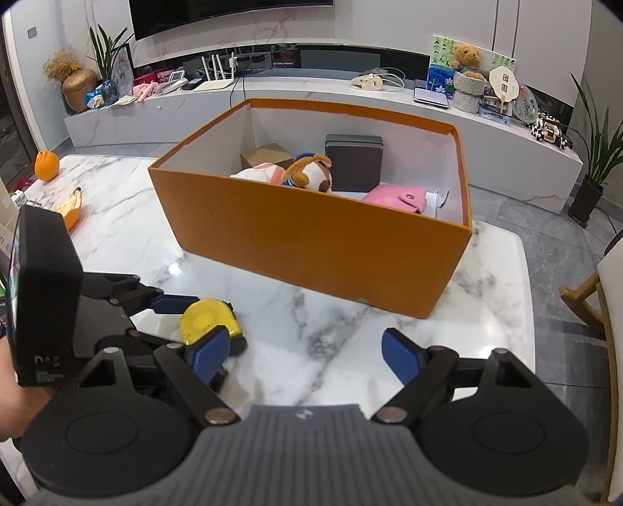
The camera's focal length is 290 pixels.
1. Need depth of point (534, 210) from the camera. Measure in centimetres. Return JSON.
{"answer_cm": 100.6}
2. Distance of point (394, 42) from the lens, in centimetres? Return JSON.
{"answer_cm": 98.7}
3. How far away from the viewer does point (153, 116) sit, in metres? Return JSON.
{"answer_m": 1.391}
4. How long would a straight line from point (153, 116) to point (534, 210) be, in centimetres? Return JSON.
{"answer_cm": 205.1}
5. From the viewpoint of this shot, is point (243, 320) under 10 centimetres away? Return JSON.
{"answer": false}
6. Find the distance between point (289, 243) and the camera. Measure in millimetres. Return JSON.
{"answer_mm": 255}
